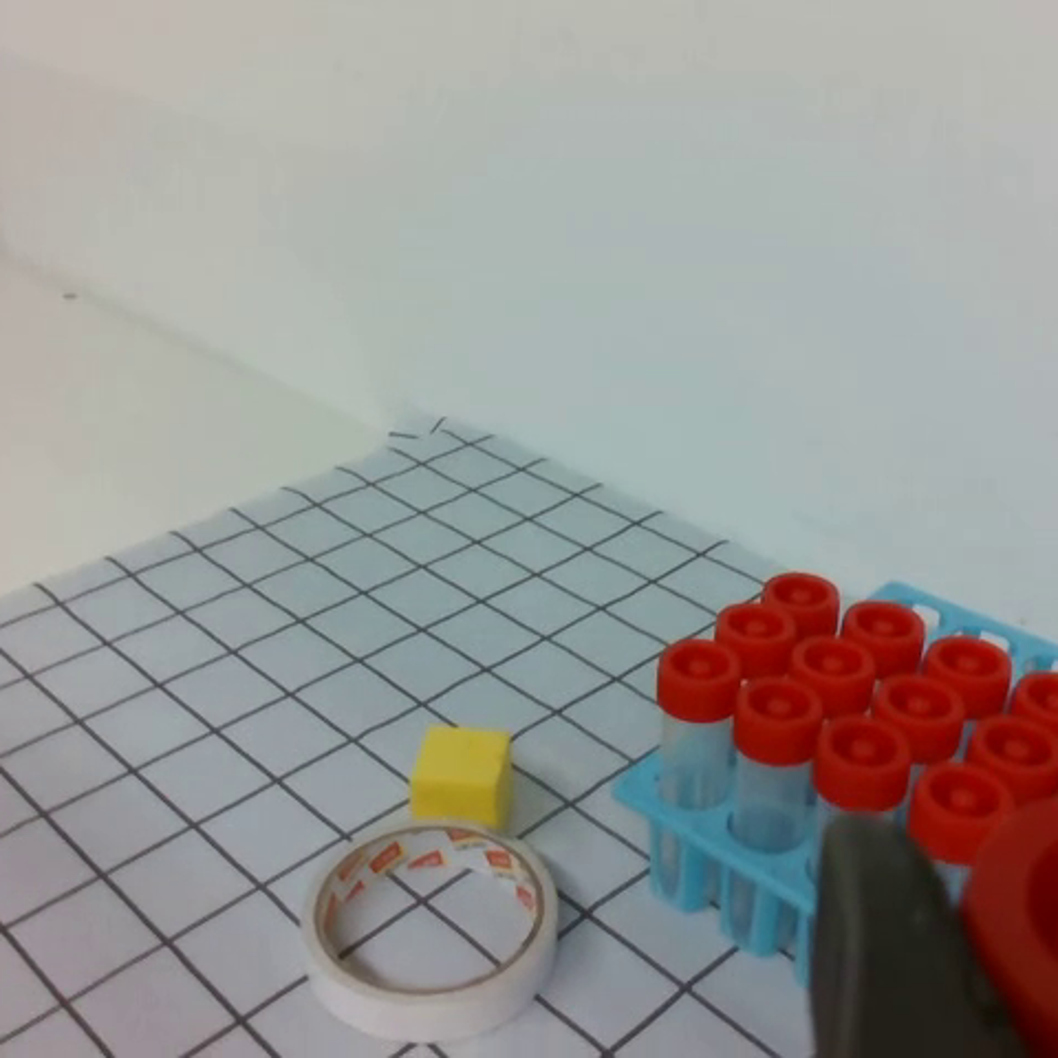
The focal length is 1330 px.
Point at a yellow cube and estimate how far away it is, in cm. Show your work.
Pixel: (463, 765)
Opposite edges: (414, 770), (510, 782)
Apparent span = sqrt((510 - 414)**2 + (782 - 770)**2) = 97 px
Real span ~ 3.6 cm
Depth = focal length * real span / apparent span = 1330 * 3.6 / 97 = 49.4 cm
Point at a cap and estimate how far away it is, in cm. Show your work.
Pixel: (776, 710)
Opposite edges: (778, 677), (778, 765)
Apparent span = 765 - 677 = 88 px
Real span ~ 2.9 cm
Depth = focal length * real span / apparent span = 1330 * 2.9 / 88 = 43.8 cm
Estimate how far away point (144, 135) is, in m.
0.936
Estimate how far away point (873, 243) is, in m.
0.588
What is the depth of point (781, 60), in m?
0.584
